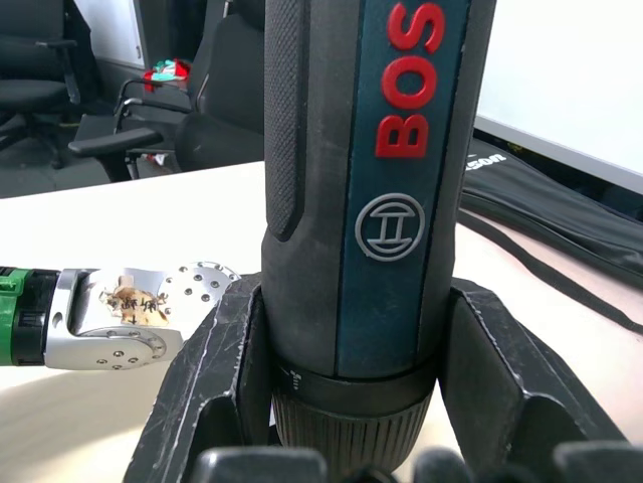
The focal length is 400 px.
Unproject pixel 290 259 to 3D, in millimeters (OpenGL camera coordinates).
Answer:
(-6, -4, -69)

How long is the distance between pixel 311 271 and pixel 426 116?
0.031 meters

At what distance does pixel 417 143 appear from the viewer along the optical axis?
62mm

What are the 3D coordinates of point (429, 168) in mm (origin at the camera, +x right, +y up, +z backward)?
(17, 11, -64)

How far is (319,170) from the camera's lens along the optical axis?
0.207ft

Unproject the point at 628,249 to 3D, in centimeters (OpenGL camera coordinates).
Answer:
(33.6, -1.3, -43.4)

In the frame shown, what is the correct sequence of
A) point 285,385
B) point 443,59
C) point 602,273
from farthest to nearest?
1. point 602,273
2. point 285,385
3. point 443,59

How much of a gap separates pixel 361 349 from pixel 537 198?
55.2 cm

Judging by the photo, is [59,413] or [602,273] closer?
[59,413]

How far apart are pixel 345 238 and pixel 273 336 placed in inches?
1.04

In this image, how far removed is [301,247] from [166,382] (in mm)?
30

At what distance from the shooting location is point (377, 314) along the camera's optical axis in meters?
0.070

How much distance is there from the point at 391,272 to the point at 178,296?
0.701ft

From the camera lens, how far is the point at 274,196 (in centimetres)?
6.9

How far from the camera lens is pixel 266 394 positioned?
7.7 cm

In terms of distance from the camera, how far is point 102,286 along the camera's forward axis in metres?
0.238

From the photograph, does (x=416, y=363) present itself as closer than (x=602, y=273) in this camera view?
Yes

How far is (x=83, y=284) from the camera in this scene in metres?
0.240

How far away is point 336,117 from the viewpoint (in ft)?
0.198

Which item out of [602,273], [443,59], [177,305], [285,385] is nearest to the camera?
[443,59]

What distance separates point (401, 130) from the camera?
2.41 inches

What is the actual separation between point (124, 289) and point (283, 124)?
215 millimetres

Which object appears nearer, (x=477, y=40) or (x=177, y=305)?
(x=477, y=40)
